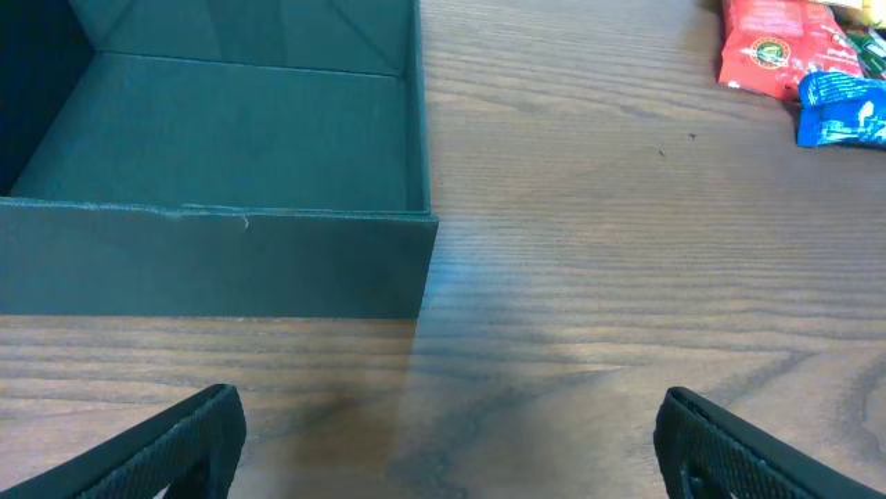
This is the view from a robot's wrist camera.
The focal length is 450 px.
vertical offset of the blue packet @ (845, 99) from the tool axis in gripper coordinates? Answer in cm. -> The gripper should go 2.9 centimeters up.
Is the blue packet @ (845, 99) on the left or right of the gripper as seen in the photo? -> My answer: right.
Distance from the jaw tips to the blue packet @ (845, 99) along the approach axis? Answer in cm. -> 26.7 centimeters from the fingertips.
